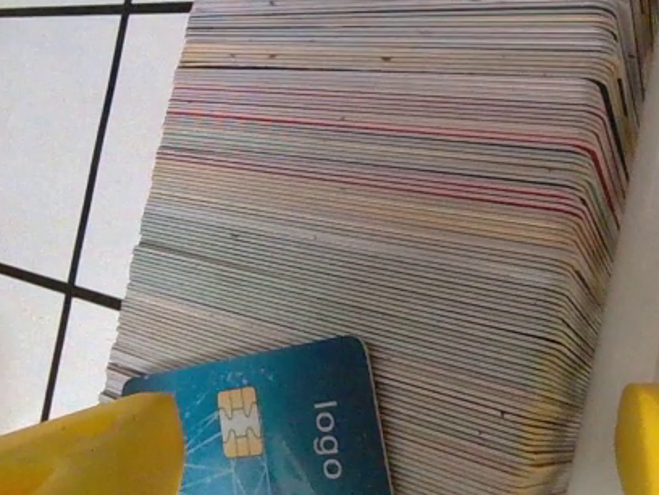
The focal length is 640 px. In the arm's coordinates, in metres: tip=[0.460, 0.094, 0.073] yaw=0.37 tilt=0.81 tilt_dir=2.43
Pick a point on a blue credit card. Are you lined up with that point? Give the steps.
Blue credit card: pixel (286, 487)
Going straight down, the gripper lands at: (403, 421)
Gap right in the image ≈ -0.020 m
Gap up in the image ≈ -0.010 m
Image right, in the arm's axes = (cos(yaw), sin(yaw)) = (cos(0.37), sin(0.37)) = (0.932, 0.362)
Image up, in the arm's axes = (-sin(yaw), cos(yaw)) = (-0.362, 0.932)
Move = gap right × image right + gap up × image up = -0.020 × (0.932, 0.362) + (-0.010) × (-0.362, 0.932) = (-0.015, -0.017) m
Target = tip + move = (0.460, 0.094) + (-0.015, -0.017) = (0.445, 0.077) m
Distance to move = √((-0.015)² + (-0.017)²) = 0.023 m
Lined up (within 0.02 m)? 0.023 ≥ 0.02, so no
